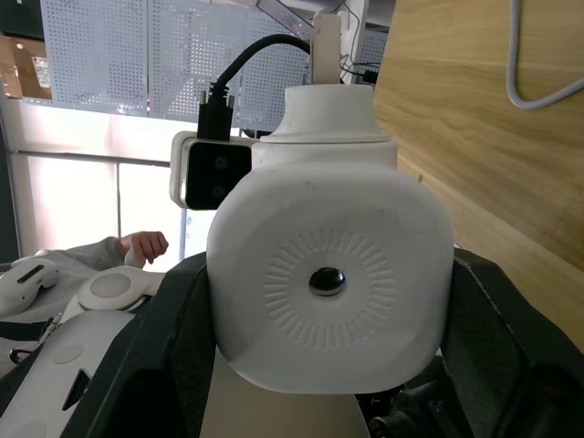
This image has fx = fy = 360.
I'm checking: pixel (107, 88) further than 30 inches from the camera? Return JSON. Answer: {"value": true}
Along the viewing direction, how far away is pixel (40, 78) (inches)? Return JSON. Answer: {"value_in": 55}
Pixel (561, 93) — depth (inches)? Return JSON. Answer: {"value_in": 12}
